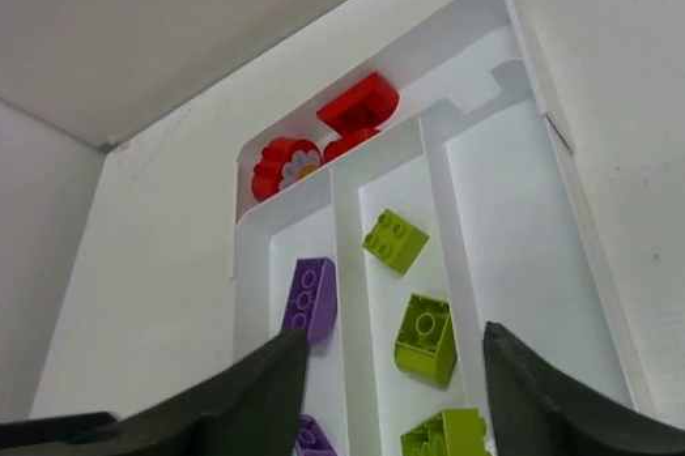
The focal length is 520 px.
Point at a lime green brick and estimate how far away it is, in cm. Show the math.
Location: (426, 350)
Edge pixels: (418, 375), (440, 301)
Size in pixels = √((440 − 418)² + (375 − 301)²) = 77 px
Real size ≈ 4.4 cm
Depth = focal length × real size ÷ size in pixels = 520 × 4.4 ÷ 77 = 29.7 cm
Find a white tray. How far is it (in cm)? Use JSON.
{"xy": [464, 162], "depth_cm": 35.2}
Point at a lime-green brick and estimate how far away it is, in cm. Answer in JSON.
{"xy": [443, 450], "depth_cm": 24.3}
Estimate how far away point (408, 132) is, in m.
0.358
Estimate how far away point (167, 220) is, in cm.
58.9
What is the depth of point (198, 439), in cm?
7.6
